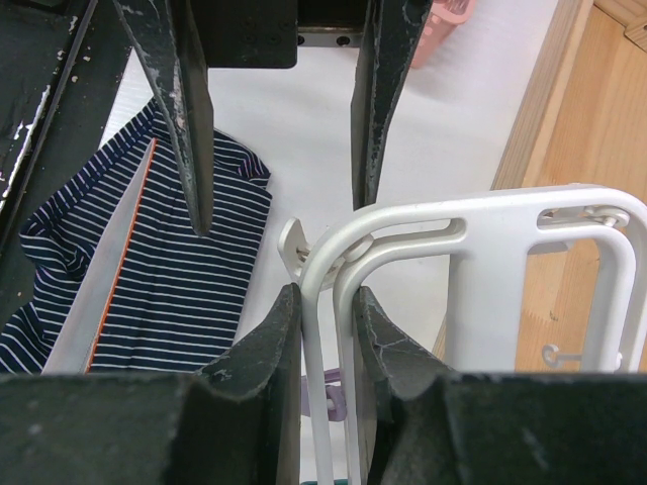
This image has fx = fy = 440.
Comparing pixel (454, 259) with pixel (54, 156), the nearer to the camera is pixel (454, 259).
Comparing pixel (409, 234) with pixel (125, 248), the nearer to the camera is pixel (409, 234).
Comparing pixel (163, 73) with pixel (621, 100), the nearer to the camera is pixel (163, 73).
